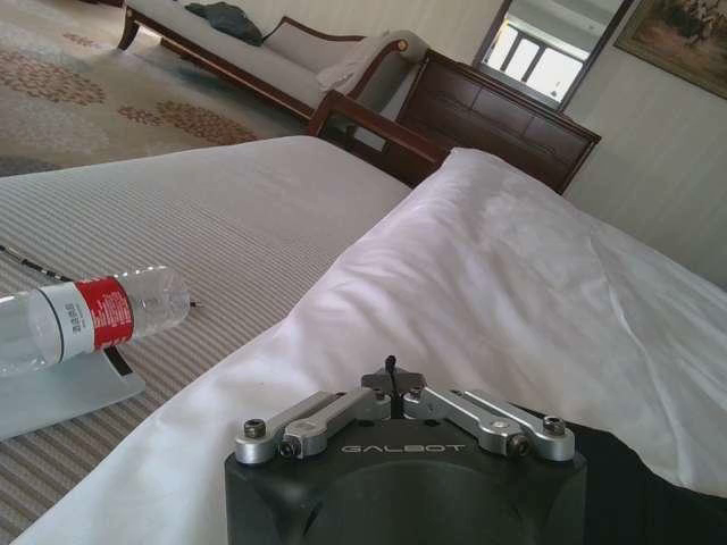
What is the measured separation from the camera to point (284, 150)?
116.8 centimetres

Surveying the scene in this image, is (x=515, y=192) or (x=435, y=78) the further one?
(x=435, y=78)

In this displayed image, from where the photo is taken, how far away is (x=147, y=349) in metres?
0.427

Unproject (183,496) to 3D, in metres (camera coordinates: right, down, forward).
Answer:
(-0.070, 0.083, 0.170)

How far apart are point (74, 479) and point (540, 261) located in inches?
23.95

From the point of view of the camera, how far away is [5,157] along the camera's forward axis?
54.30 inches

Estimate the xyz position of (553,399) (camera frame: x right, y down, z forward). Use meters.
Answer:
(0.149, 0.095, 0.354)

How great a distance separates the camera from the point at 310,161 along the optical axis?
118.7cm

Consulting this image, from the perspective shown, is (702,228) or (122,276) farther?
(702,228)

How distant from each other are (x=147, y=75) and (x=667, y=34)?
319.5 centimetres

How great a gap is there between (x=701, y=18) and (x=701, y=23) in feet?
0.080

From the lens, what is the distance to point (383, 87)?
2852 millimetres

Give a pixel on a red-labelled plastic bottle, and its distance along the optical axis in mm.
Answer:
(92, 319), 360 mm

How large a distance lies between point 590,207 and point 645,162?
1.419 feet

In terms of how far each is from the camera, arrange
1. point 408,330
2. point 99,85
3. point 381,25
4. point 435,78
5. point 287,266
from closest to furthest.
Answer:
point 408,330 < point 287,266 < point 99,85 < point 435,78 < point 381,25

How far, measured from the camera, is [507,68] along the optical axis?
3000mm

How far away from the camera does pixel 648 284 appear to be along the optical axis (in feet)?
2.786

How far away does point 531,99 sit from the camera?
2.662 metres
